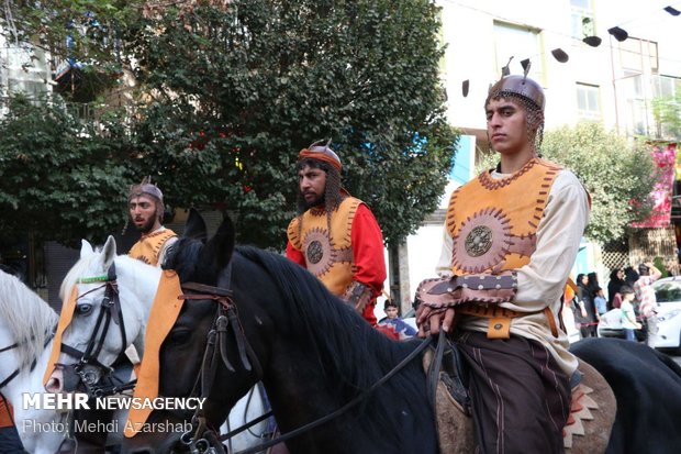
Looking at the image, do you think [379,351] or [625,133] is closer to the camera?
[379,351]

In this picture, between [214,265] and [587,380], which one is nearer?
[214,265]

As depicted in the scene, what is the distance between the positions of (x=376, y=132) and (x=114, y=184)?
4.56 m

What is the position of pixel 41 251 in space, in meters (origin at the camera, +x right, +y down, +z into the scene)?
(-6.76, 0.55, 17.00)

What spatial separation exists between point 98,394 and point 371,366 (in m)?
2.30

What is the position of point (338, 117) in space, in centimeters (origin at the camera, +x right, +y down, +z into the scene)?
(-3, -187, 1281)

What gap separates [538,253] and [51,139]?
397 inches

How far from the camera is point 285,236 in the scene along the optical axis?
13102mm

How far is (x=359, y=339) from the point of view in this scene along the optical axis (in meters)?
3.11

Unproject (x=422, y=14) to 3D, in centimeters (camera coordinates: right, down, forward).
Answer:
(153, -398, 1412)

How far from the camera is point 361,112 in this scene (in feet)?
43.1

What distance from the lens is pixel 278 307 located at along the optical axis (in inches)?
116

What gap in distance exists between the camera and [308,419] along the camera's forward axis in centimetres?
296

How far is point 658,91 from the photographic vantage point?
1257 inches

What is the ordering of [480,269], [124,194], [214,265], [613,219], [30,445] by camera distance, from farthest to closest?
[613,219] → [124,194] → [30,445] → [480,269] → [214,265]

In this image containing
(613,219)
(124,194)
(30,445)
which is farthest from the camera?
(613,219)

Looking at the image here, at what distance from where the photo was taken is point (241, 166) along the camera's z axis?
13.2 m

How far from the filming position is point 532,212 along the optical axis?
3318 mm

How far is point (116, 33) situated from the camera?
41.1 ft

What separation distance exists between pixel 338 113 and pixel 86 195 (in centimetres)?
433

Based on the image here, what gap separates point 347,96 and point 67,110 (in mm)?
4638

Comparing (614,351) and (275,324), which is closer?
(275,324)

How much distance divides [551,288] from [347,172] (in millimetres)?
9945
